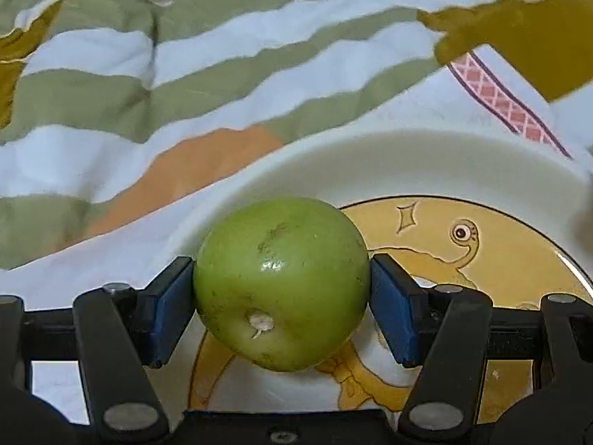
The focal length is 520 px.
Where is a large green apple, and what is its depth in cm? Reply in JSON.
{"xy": [281, 272], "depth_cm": 13.3}
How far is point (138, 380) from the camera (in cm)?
7.2
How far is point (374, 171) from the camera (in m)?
0.201
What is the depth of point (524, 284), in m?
0.180
